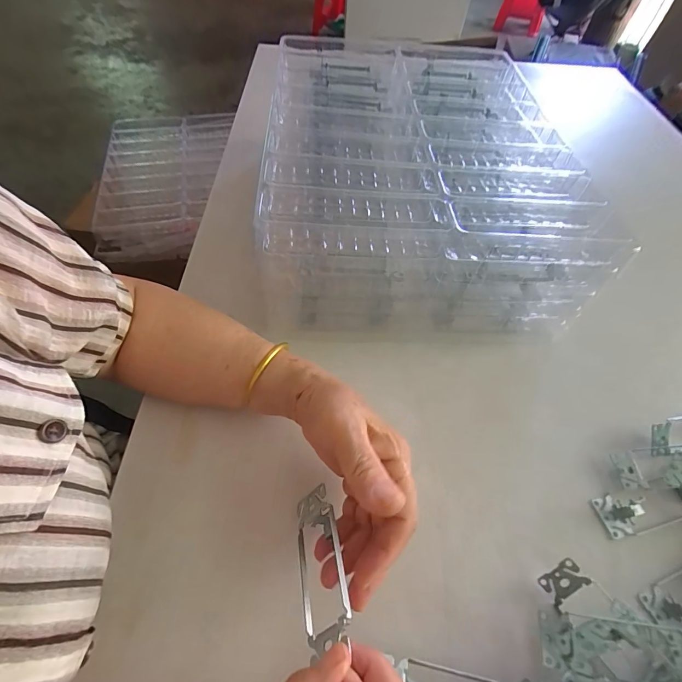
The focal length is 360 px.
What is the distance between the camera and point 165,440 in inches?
13.06

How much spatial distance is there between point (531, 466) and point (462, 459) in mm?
67

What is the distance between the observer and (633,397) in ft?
1.283

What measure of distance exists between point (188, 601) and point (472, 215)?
424 millimetres

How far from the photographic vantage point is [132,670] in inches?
9.94

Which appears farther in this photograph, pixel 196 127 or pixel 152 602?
pixel 196 127

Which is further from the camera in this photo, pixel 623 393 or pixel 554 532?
pixel 623 393

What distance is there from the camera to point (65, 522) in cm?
19.1

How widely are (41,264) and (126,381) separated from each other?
14.5cm

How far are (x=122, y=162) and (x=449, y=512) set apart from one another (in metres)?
0.993

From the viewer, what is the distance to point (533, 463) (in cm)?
34.9

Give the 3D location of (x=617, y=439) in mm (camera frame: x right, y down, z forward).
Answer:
(277, 99, 359)

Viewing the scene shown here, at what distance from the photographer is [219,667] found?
253 millimetres

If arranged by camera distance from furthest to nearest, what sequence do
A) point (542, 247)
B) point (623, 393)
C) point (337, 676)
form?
point (623, 393) → point (542, 247) → point (337, 676)

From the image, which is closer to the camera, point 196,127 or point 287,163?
point 287,163

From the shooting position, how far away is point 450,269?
1.102 feet

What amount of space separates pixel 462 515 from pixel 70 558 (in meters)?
0.285

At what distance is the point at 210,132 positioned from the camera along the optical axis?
0.938 meters

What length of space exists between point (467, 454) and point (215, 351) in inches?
10.11

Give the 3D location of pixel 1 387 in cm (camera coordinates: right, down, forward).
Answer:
(-17.0, 2.3, 17.9)

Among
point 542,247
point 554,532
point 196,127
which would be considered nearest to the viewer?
point 554,532

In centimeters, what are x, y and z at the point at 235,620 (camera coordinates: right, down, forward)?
(-8.0, 21.0, 26.9)

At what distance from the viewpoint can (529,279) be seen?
35.2 centimetres
